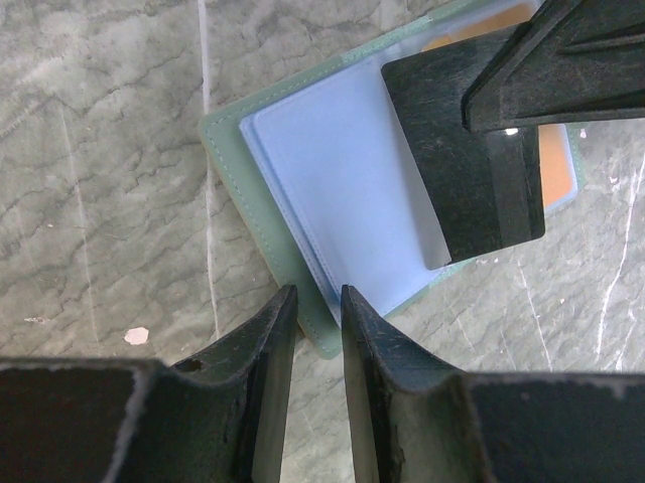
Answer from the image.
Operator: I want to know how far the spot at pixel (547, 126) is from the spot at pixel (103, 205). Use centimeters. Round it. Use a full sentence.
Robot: The distance of the spot at pixel (547, 126) from the spot at pixel (103, 205) is about 19 centimeters.
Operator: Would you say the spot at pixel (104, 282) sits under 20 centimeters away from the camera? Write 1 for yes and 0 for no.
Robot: 1
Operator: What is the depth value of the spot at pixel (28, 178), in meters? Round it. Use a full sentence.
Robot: The distance between the lens and the spot at pixel (28, 178) is 0.12 meters.
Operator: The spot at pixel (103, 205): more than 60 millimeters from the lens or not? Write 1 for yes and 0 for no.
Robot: 1
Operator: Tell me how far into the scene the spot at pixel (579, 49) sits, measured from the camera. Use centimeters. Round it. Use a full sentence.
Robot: In camera coordinates, the spot at pixel (579, 49) has a depth of 13 centimeters.
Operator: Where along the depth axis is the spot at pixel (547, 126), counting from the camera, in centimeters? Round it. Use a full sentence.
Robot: From the lens, the spot at pixel (547, 126) is about 18 centimeters away.
